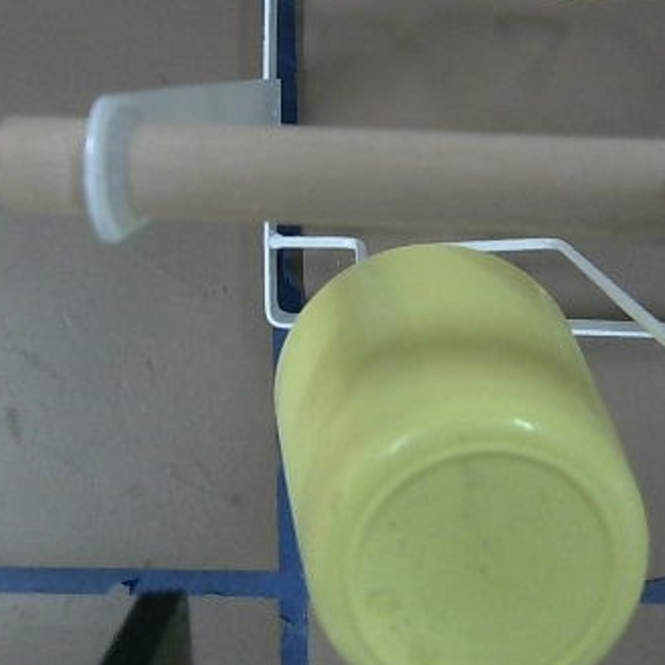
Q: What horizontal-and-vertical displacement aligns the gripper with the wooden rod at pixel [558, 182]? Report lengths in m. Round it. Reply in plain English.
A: 0.01 m to the right and 0.07 m up.
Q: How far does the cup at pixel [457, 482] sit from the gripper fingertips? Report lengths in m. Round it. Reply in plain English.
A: 0.03 m from the fingertips.
